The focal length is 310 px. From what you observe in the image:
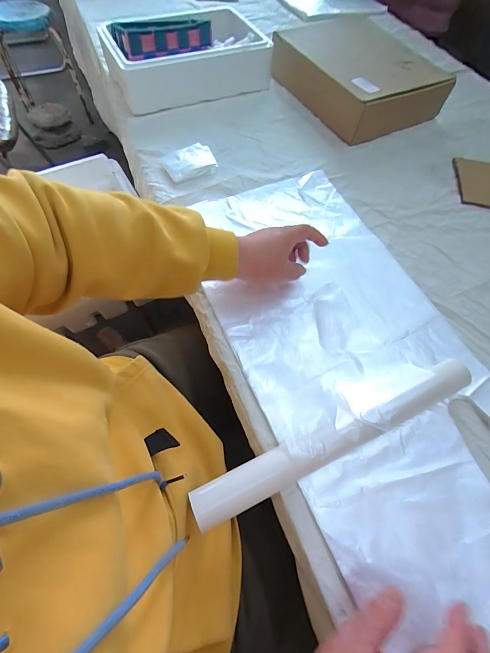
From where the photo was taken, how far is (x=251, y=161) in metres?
0.587

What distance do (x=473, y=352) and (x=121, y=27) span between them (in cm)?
86.7

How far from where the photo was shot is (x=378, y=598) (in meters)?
0.260

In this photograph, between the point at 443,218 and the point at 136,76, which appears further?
the point at 136,76

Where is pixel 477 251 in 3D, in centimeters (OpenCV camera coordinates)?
(38.3, -12.3, 50.5)

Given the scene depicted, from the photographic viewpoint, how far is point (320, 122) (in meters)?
0.634

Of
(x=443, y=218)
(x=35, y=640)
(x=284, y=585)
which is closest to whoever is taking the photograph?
(x=35, y=640)

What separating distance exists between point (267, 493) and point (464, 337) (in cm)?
35.3

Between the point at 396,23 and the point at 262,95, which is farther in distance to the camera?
the point at 396,23

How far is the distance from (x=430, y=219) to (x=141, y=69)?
0.606 metres

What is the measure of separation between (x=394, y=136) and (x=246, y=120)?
1.012 ft

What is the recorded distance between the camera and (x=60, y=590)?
0.529 feet

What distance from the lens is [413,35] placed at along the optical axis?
0.860m

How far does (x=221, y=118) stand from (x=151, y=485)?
0.689 meters

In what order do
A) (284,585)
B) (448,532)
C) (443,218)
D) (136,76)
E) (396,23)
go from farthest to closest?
1. (396,23)
2. (136,76)
3. (443,218)
4. (284,585)
5. (448,532)

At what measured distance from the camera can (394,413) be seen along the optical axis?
34.5 centimetres

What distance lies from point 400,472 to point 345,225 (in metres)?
0.375

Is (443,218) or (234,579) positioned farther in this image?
(443,218)

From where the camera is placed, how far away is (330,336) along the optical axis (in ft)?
1.382

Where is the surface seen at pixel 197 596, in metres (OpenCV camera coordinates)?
(-0.047, 0.270, 0.306)

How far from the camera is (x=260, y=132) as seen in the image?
0.629 m

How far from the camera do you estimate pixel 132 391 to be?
371 mm

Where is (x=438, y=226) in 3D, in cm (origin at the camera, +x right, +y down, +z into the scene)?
(33.6, -17.3, 53.1)
